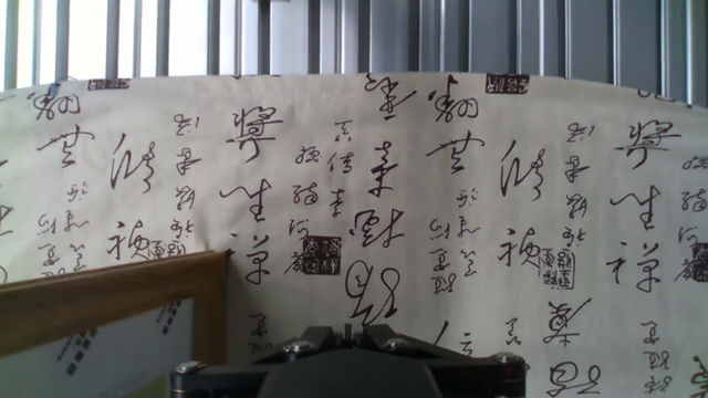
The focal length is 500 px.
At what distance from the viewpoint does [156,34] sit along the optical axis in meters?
0.400

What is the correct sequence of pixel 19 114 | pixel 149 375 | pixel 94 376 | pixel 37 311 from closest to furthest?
pixel 37 311 < pixel 94 376 < pixel 149 375 < pixel 19 114

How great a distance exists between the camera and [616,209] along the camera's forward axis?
0.398m

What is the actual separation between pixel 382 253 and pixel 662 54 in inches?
10.97

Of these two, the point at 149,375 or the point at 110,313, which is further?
the point at 149,375

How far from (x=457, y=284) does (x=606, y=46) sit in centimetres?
22.7

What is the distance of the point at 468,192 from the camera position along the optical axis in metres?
0.397

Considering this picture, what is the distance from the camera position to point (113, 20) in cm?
40.0

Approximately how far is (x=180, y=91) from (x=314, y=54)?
109 mm

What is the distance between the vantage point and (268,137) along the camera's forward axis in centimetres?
39.4

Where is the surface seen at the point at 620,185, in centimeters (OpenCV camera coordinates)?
(20.8, -0.8, 39.9)

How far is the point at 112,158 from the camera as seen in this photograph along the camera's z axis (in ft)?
1.295

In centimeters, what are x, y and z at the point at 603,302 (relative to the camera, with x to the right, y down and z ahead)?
(19.4, 8.5, 39.6)

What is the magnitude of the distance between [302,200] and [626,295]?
26.6 centimetres

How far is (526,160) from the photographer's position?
0.398 meters

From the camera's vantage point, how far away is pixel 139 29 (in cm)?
40.0

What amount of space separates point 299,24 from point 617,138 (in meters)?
0.268

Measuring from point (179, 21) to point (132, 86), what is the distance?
0.064 m

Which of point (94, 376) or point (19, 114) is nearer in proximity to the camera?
point (94, 376)

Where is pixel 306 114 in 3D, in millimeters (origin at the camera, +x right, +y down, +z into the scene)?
(-40, -63, 394)

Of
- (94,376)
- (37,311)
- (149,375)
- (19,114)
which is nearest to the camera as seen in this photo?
(37,311)

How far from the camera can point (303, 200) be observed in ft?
1.295
